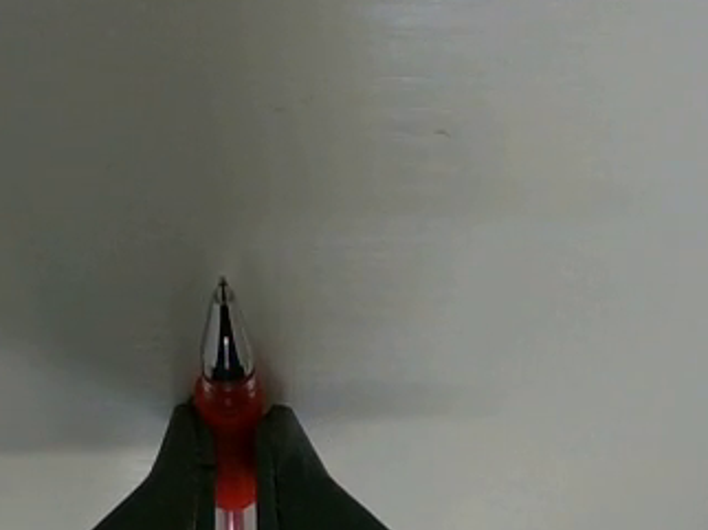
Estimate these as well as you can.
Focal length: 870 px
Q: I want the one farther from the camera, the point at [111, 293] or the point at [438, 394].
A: point at [438, 394]
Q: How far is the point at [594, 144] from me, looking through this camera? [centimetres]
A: 11.5
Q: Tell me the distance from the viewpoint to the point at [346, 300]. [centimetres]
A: 13.0
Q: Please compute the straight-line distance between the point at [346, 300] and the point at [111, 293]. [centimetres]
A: 3.5
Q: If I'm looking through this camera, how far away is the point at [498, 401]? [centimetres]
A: 15.7
